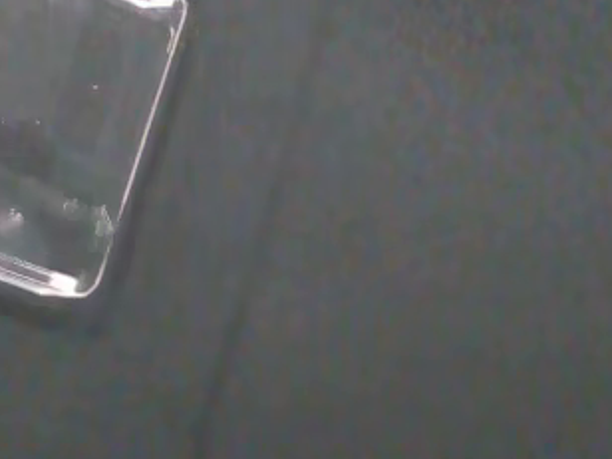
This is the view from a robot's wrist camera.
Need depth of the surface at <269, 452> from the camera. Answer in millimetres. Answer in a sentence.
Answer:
Seen from the camera, the surface at <269, 452> lies at a depth of 330 mm.
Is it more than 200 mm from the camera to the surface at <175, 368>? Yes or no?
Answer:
yes
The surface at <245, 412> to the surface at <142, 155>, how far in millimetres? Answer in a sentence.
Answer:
The estimated distance from the surface at <142, 155> to the surface at <245, 412> is 77 mm.
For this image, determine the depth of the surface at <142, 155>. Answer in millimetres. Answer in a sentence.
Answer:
Along the camera's viewing axis, the surface at <142, 155> is 340 mm out.
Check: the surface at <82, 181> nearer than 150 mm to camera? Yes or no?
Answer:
no
